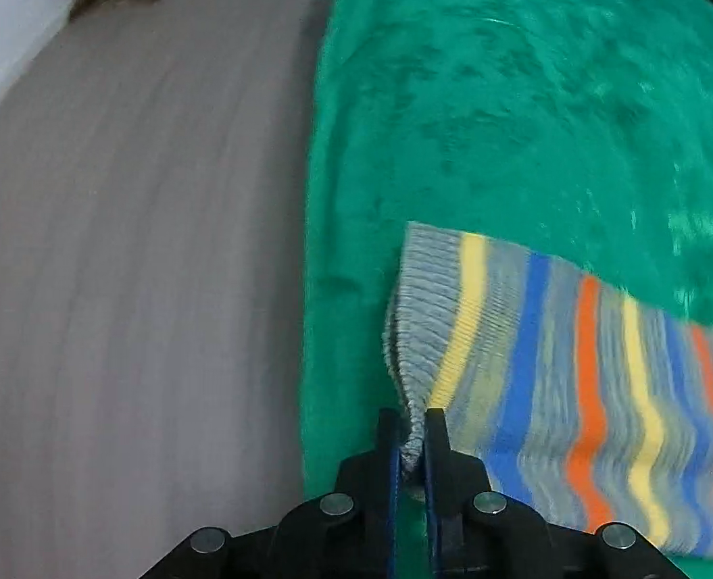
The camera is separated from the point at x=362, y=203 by 19 cm.
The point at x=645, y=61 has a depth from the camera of 28 cm.
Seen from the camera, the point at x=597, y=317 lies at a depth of 13 cm.
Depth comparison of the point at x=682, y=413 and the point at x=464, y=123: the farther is the point at x=464, y=123.
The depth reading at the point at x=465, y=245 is 14 cm.
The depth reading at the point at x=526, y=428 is 11 cm.
